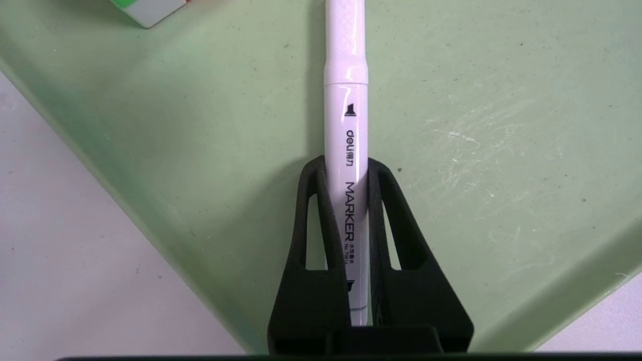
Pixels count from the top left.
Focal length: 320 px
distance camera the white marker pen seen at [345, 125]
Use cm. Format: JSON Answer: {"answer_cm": 11.1}
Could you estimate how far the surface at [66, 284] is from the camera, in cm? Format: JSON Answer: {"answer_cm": 13.1}
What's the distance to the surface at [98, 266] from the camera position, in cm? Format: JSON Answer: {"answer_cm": 13.1}
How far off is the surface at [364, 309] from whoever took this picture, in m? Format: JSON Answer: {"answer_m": 0.116}
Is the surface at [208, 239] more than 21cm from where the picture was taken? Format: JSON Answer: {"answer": false}
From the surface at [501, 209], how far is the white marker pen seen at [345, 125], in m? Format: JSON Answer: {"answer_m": 0.077}
